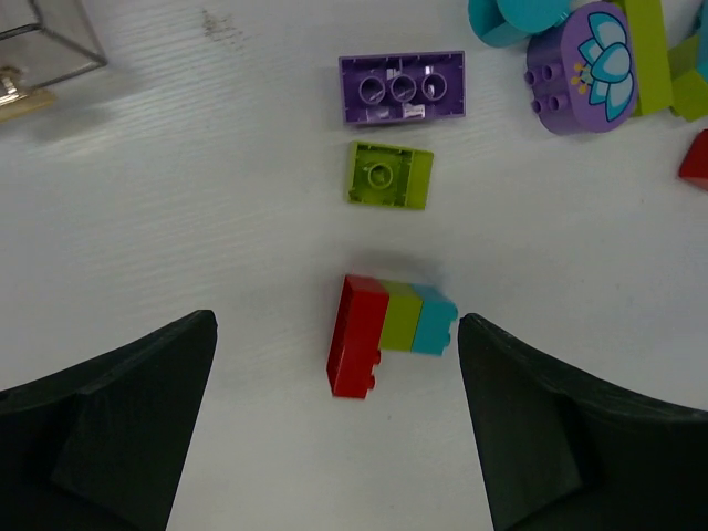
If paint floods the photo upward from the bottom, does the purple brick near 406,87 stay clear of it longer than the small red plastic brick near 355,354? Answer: yes
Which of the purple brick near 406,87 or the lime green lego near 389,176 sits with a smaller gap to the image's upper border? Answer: the purple brick
